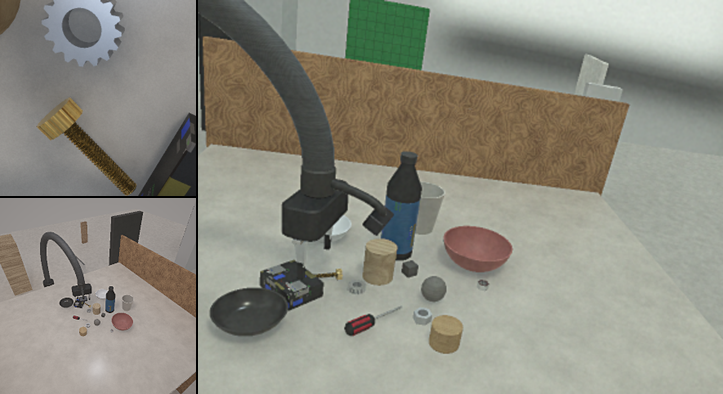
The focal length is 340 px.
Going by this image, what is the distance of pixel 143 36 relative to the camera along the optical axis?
5.74 inches

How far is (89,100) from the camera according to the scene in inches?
6.40

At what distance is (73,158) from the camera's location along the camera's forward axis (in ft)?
0.581

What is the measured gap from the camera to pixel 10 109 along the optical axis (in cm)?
17.3

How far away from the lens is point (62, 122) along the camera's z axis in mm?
149

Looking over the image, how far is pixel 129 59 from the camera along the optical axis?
0.496 ft

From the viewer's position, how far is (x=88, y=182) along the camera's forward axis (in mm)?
181

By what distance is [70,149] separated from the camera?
0.575 feet
